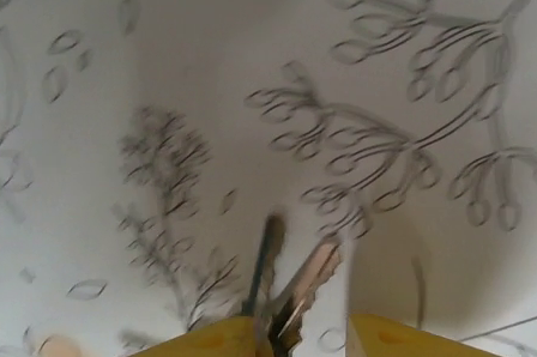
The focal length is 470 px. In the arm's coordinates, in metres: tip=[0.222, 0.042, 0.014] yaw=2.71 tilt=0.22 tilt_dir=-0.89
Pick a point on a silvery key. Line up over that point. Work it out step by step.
Silvery key: at (309, 284)
Spot straight below the gripper: (306, 315)
Gap right in the image ≈ 0.001 m
Gap up in the image ≈ 0.008 m
Image right, in the arm's axes = (cos(yaw), sin(yaw)) = (cos(2.71), sin(2.71)) = (-0.908, 0.418)
Image up, in the arm's axes = (-sin(yaw), cos(yaw)) = (-0.418, -0.908)
Move = gap right * image right + gap up * image up = 0.001 * (-0.908, 0.418) + 0.008 * (-0.418, -0.908) = (-0.004, -0.007) m
Goal = tip + move = (0.222, 0.042) + (-0.004, -0.007) = (0.218, 0.035) m
Distance to move = sqrt((-0.004)^2 + (-0.007)^2) = 0.008 m
Lined up before the move (within 0.02 m)? 0.008 < 0.02, so yes
